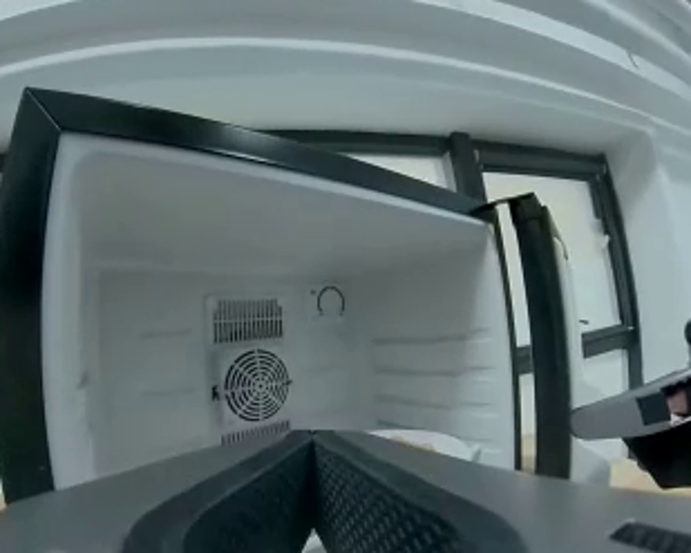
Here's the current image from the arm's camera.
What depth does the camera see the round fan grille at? Roughly 14.0 inches from the viewpoint.
